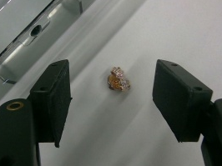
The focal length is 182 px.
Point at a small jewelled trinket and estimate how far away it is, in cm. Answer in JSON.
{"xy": [118, 79], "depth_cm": 11.8}
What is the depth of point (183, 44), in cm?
12.5
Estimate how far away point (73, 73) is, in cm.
12.2
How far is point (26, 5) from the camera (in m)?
0.124
